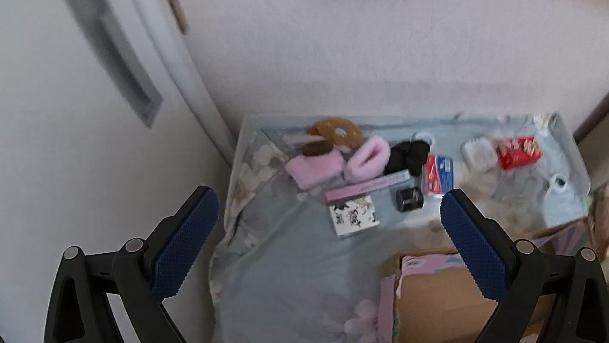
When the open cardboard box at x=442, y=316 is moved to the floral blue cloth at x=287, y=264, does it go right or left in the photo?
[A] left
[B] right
A
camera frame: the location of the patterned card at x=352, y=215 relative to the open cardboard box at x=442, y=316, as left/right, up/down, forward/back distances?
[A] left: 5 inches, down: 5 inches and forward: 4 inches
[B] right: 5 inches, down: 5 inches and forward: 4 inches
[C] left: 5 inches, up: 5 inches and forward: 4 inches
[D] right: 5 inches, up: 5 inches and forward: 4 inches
C
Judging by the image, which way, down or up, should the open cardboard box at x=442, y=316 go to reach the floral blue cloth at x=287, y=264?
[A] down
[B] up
B
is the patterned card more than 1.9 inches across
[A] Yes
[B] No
A
